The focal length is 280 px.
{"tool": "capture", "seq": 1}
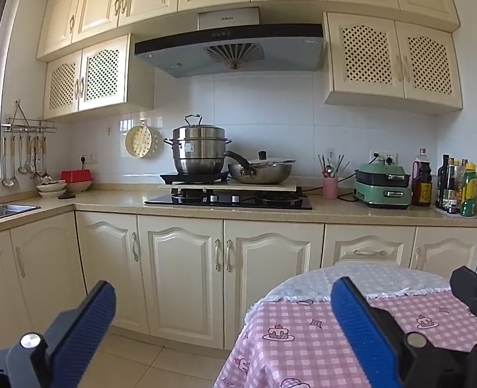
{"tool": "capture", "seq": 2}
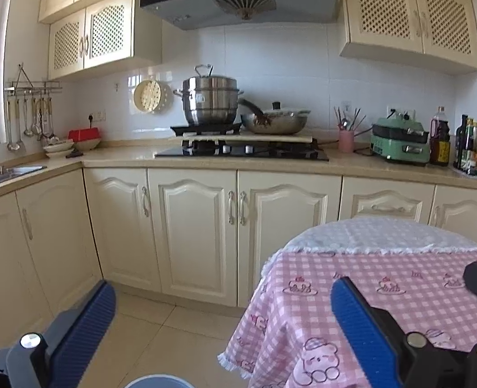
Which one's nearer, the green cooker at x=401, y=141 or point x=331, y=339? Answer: point x=331, y=339
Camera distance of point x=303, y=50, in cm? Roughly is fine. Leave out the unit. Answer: 139
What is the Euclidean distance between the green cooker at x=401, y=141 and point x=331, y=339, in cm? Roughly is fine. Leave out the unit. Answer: 99
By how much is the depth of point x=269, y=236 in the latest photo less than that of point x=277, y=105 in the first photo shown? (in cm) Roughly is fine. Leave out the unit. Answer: 44
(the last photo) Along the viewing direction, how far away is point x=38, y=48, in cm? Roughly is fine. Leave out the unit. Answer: 132
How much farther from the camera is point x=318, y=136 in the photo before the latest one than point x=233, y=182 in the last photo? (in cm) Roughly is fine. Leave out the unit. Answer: 44
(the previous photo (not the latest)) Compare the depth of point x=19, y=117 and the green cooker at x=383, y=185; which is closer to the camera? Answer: green cooker at x=383, y=185
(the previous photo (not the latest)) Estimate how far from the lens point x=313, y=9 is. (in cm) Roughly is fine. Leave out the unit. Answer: 113
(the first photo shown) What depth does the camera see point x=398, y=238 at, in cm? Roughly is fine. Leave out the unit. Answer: 99
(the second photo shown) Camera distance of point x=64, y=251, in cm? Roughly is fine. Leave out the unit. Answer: 114
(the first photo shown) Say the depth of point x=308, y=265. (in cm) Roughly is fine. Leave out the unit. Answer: 108
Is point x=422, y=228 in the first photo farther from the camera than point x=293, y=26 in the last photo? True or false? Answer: false
